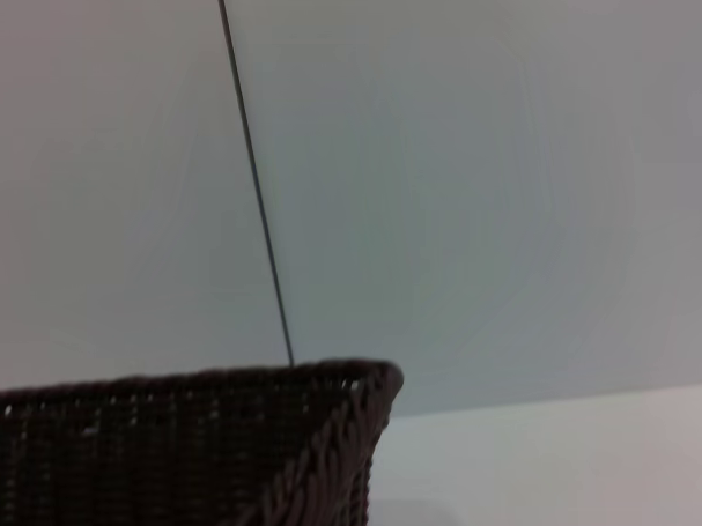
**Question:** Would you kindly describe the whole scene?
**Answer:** A dark brown woven basket, only partly in view, fills the lower left of the photo. It stands by a pale surface, with a plain light grey panelled backdrop behind it. A thin dark line runs down the backdrop at a slight slant.

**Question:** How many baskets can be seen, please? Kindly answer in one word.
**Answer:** One

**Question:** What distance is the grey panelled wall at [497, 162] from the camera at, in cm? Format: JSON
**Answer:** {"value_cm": 53.0}

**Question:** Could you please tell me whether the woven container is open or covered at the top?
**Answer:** It is open at the top, with no lid visible.

